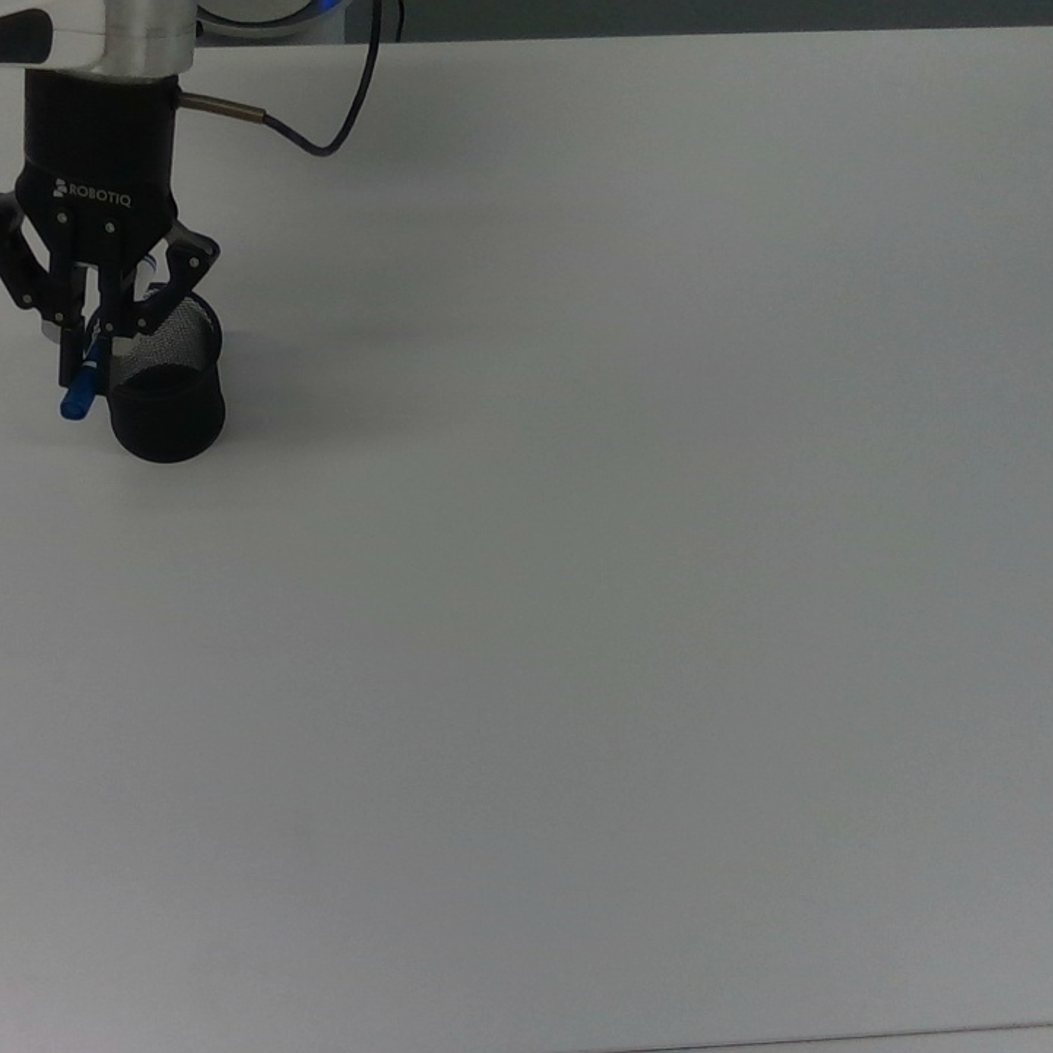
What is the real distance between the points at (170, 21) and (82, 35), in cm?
4.3
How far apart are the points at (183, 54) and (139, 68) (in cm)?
2.8
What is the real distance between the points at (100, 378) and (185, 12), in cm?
20.2
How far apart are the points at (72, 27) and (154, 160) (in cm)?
7.9
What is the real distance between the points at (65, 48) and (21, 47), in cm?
2.0
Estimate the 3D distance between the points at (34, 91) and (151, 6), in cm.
7.5
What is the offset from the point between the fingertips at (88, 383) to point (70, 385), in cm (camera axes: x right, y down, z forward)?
-0.8, 0.2, -0.8
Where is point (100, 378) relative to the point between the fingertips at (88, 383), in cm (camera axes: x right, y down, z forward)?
1.0, -0.2, -1.5
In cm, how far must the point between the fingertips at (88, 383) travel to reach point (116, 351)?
3.2
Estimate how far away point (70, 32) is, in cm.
58.8
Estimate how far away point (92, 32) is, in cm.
59.1
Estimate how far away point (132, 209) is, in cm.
66.9
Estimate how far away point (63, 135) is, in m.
0.628
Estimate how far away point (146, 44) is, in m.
0.605
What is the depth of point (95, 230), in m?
0.677
